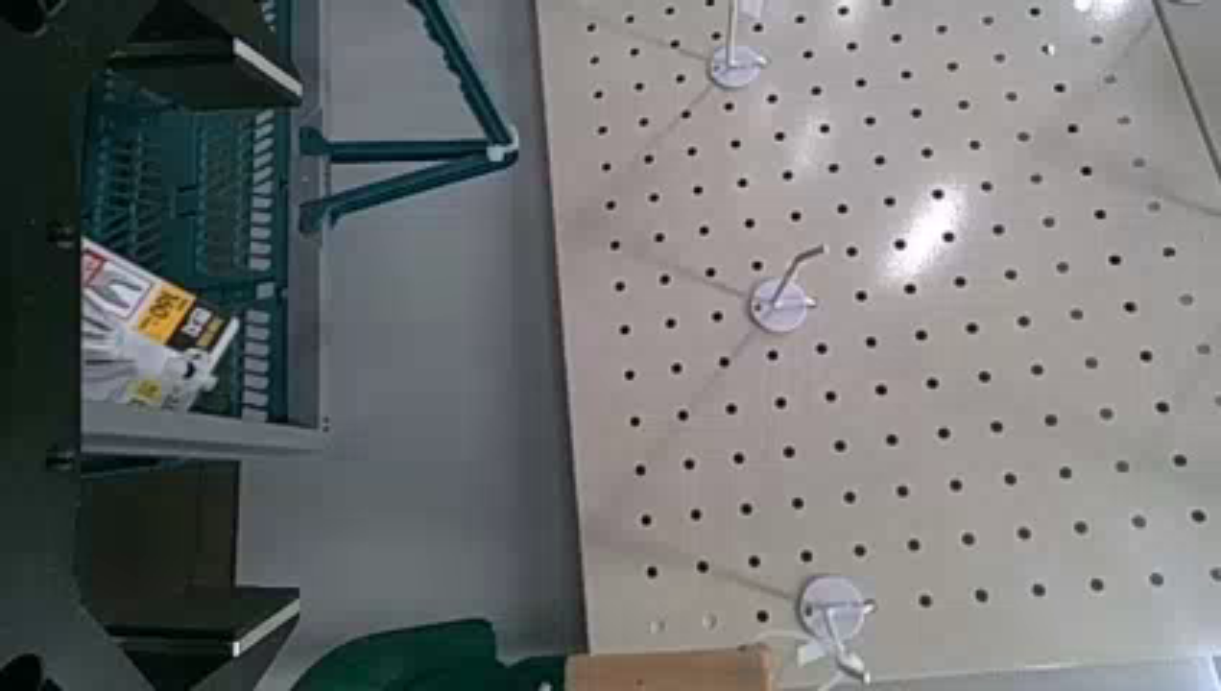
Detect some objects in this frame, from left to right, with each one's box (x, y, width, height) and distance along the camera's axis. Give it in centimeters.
1. yellow and white package: [81, 242, 158, 170]; 28.9 cm
2. green plastic basket: [81, 72, 210, 351]; 34.6 cm
3. beige pegboard: [539, 0, 682, 677]; 36.6 cm
4. white pegboard hook: [708, 0, 61, 89]; 41.9 cm
5. white pegboard hook: [749, 245, 77, 89]; 37.4 cm
6. white pegboard hook: [798, 576, 80, 112]; 33.4 cm

